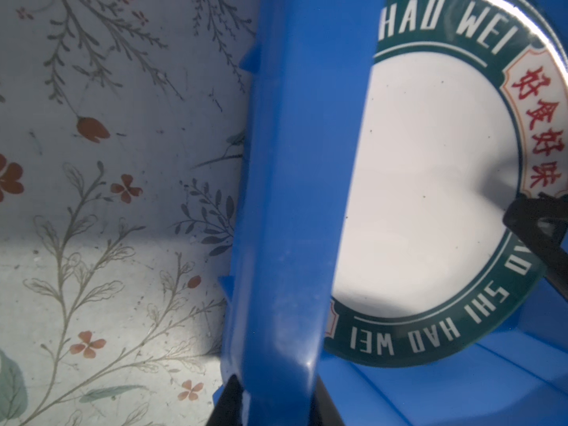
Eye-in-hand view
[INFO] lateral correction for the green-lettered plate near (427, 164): Right
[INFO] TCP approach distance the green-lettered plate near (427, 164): 9.3 cm
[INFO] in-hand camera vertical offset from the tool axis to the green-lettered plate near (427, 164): 5.3 cm up
